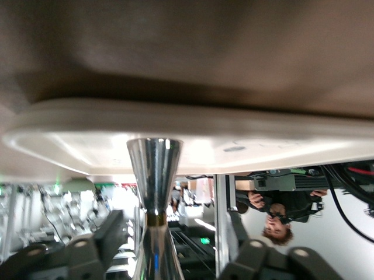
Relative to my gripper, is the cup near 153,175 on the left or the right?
From what I can see, left.
